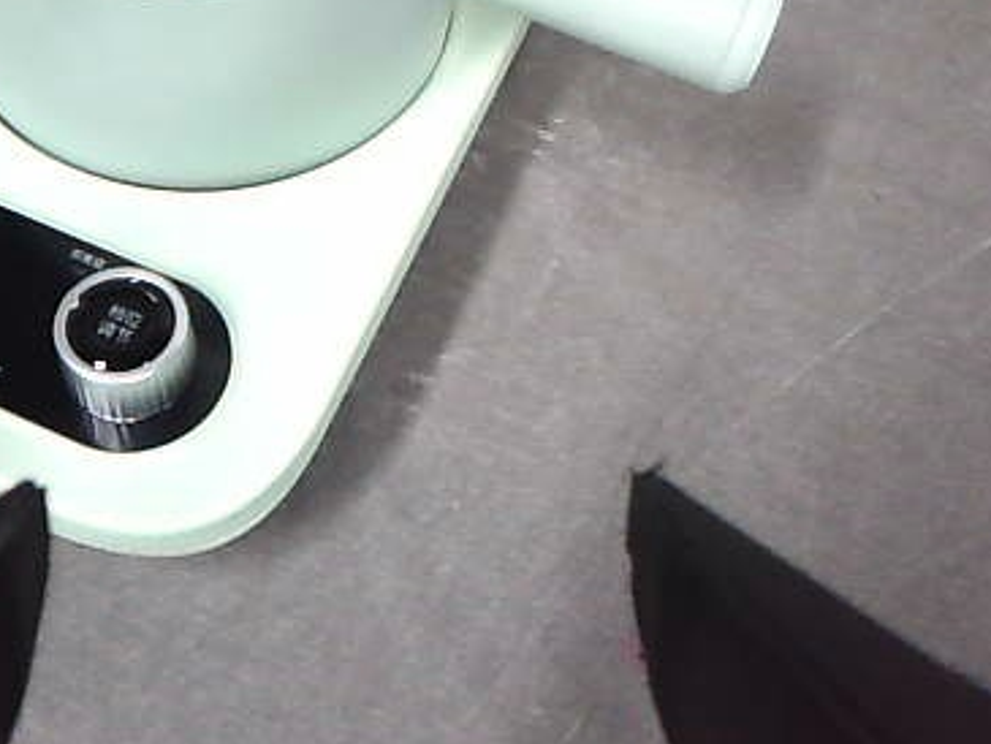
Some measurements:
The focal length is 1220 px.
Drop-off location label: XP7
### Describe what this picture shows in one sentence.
A pale green appliance with a rounded body and a control knob sits on a grey surface, with two dark gripper fingers at the bottom of the view.

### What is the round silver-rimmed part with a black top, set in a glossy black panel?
A control knob

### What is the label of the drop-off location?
XP7

### how much the gripper must go left-right, up-down and front-back for touching the pot at (183, 52)? Use a full sentence.
The fingertips will meet the pot at (183, 52) after a gripper-frame move of 37 mm left, 5 mm up and 183 mm forward.

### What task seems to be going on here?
Possibly reaching to operate or handle the appliance

